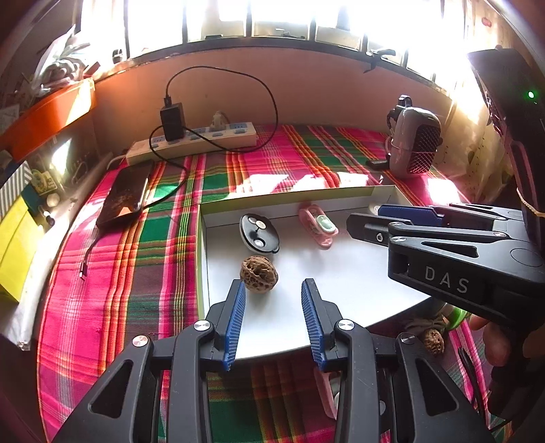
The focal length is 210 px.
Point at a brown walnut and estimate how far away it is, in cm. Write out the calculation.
Pixel: (259, 273)
Endpoints: (248, 258), (268, 290)
Apparent size = √((268 − 248)² + (290 − 258)²) = 38 px
Physical size ≈ 3.1 cm
Distance = focal length × physical size / apparent size = 210 × 3.1 / 38 = 17.1 cm
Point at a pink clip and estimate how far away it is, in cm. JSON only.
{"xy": [318, 225], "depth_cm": 20.4}
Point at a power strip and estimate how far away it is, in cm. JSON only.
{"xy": [200, 142], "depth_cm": 33.6}
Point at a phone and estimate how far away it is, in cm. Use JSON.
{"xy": [126, 194], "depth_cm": 24.6}
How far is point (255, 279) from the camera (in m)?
0.160
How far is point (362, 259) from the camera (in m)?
0.202
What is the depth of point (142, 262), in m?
0.189
